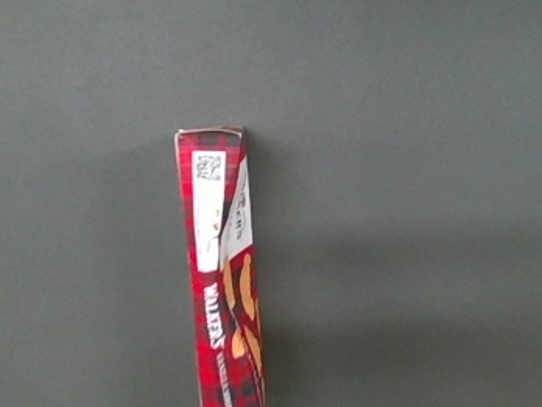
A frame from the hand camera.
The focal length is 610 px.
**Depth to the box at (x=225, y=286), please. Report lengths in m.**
around 0.38 m

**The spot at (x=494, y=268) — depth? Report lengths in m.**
around 0.49 m

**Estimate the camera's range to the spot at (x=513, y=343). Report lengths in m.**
around 0.50 m

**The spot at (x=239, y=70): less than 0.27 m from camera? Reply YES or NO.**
NO

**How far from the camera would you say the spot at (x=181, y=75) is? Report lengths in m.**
around 0.46 m

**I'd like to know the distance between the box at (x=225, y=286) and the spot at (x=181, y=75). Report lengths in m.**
around 0.17 m

